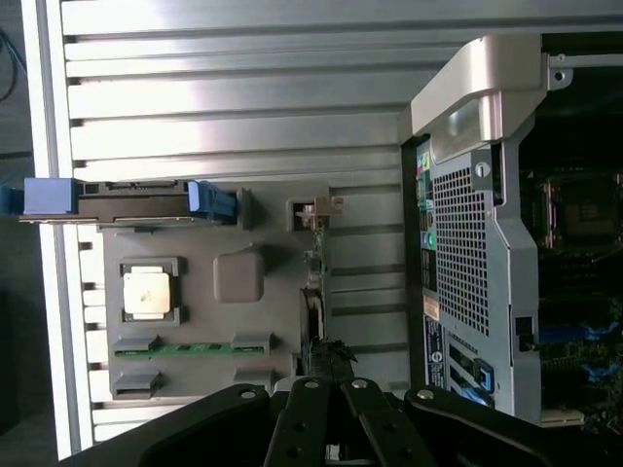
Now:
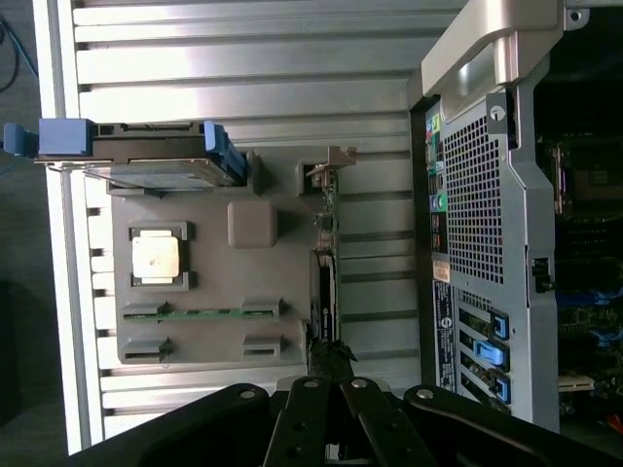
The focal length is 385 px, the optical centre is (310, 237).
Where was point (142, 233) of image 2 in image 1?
[133, 269]
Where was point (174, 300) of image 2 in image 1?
[166, 334]
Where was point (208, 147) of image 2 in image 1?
[192, 208]
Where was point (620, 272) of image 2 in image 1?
[611, 306]
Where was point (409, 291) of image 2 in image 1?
[399, 324]
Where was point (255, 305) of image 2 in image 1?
[246, 341]
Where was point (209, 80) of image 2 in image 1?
[201, 114]
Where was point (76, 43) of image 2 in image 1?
[67, 78]
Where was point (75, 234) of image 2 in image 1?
[67, 269]
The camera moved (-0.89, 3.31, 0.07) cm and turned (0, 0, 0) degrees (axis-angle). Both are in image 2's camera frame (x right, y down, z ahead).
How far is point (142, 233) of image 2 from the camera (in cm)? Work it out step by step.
Same point in image 1: (133, 269)
Lens distortion: small
With the camera's turn undone = (133, 269) rotated by (0, 0, 0) degrees = (133, 269)
Shift in y = 269 - 233 = 36 px
Pixels from centre = 269 - 237 = 32 px
Depth = (focal length * move down - pixels from centre * move ahead) / shift = (385 * 3.31 - 32 * 0.07) / 36 = (1274.35 - 2.24) / 36 = 1272.11 / 36 = 35.3 cm
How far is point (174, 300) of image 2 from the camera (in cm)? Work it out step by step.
Same point in image 1: (166, 334)
Lens distortion: small
With the camera's turn undone = (166, 334) rotated by (0, 0, 0) degrees = (166, 334)
Shift in y = 334 - 300 = 34 px
Pixels from centre = 334 - 237 = 97 px
Depth = (focal length * move down - pixels from centre * move ahead) / shift = (385 * 3.31 - 97 * 0.07) / 34 = (1274.35 - 6.79) / 34 = 1267.56 / 34 = 37.3 cm
